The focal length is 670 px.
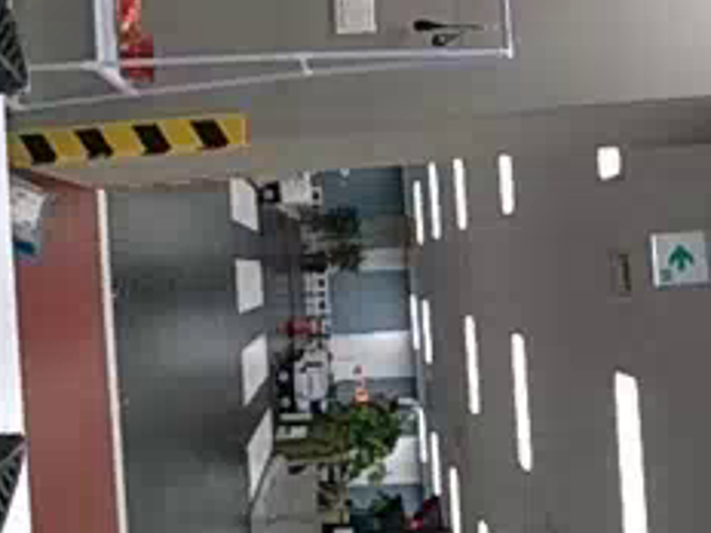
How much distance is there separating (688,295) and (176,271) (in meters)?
2.986

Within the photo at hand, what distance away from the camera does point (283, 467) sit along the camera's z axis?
8579mm

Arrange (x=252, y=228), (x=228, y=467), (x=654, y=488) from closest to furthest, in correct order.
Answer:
1. (x=654, y=488)
2. (x=228, y=467)
3. (x=252, y=228)

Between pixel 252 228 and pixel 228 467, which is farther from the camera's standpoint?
pixel 252 228

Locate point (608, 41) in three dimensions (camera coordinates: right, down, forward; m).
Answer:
(0.743, -0.670, 2.043)

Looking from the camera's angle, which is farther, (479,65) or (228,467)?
(228,467)

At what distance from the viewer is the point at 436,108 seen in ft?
6.699

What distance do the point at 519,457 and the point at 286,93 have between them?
5.476 m

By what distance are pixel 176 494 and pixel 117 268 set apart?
1592mm

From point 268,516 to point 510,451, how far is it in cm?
262.4

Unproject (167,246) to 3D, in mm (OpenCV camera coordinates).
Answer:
(-1221, -129, 4187)

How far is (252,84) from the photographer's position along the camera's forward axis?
2.034 metres

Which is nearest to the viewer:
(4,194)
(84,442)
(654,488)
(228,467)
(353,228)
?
(4,194)

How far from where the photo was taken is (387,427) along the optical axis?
30.905 feet

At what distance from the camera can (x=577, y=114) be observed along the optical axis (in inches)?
84.29

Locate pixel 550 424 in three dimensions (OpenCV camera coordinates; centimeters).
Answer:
(159.2, 130.9, 568.6)

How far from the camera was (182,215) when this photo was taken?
4629mm

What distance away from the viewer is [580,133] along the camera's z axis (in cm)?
243.7

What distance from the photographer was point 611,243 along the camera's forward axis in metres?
4.204

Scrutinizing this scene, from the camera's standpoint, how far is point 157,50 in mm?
2040

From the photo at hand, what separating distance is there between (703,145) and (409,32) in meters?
1.739

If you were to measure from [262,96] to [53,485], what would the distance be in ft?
5.169
